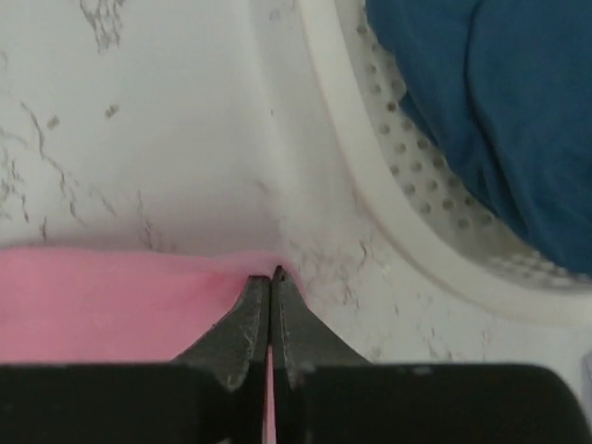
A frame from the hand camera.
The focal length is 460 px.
depth of the point at 454,286
[A] 45 mm
[B] 137 mm
[C] 79 mm
B
In this picture, how far from the camera is the point at 76,86?
[A] 71 mm
[B] 125 mm
[C] 218 mm
C
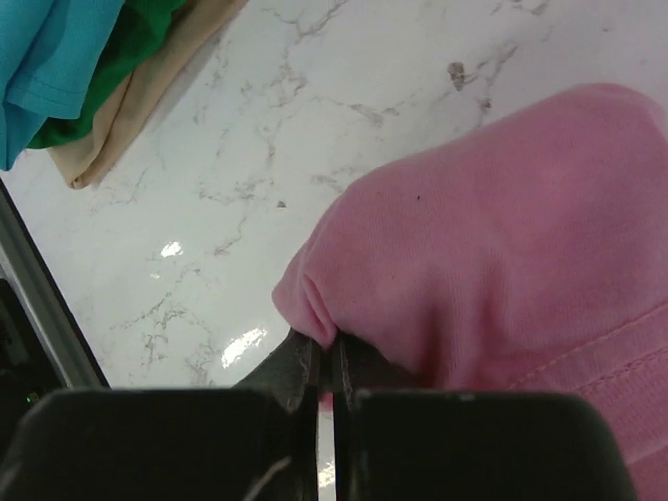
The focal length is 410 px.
depth of the point at 119,317
[A] 81 mm
[B] 261 mm
[C] 145 mm
B
In this picture, how far from the camera is the point at 537,47?
[A] 68 mm
[B] 139 mm
B
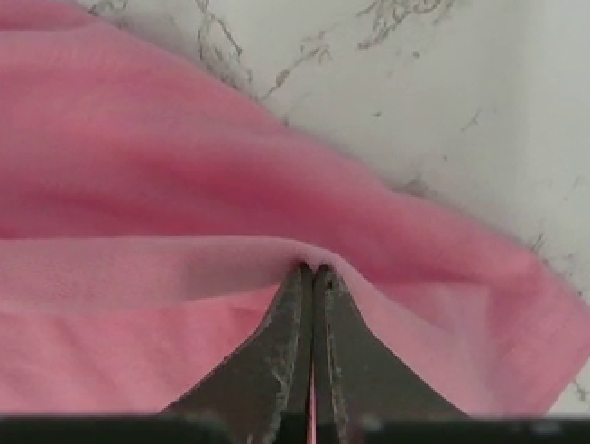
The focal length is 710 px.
depth of the point at 219,399
[A] 44 mm
[B] 84 mm
B
In this picture, how far from the camera is the point at 85,426?
[A] 20 mm
[B] 35 mm
B
